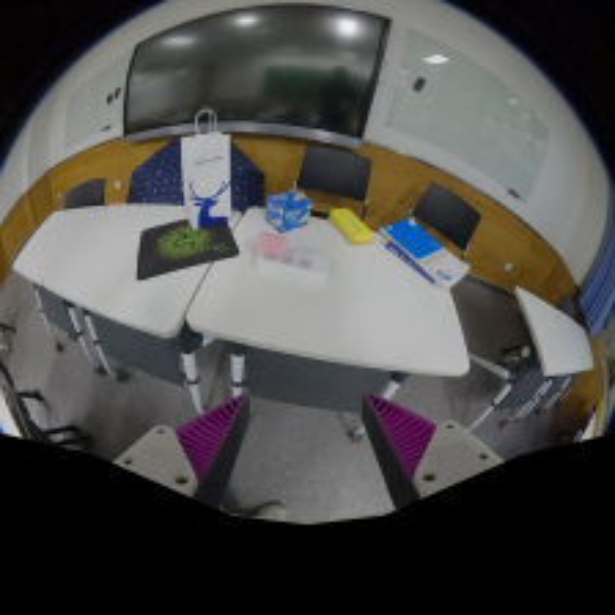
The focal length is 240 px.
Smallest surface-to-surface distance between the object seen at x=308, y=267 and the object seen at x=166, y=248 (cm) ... 7.2
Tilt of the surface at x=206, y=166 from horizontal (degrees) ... 85
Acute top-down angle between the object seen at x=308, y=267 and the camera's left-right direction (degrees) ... 2
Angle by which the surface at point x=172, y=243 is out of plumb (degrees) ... 89
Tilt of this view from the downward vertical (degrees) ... 39
